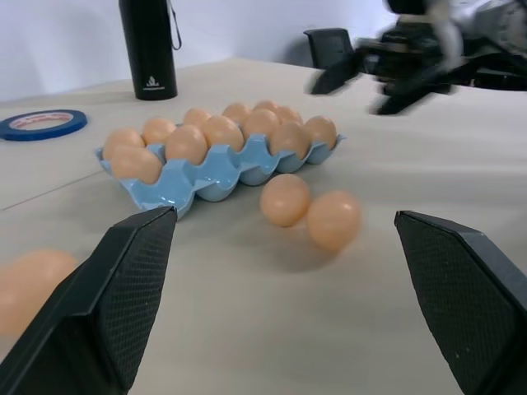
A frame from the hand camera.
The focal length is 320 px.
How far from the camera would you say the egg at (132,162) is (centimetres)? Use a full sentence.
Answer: The egg at (132,162) is at a depth of 27.0 centimetres.
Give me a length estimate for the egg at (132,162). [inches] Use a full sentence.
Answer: The real-world length of the egg at (132,162) comes to approximately 1.7 inches.
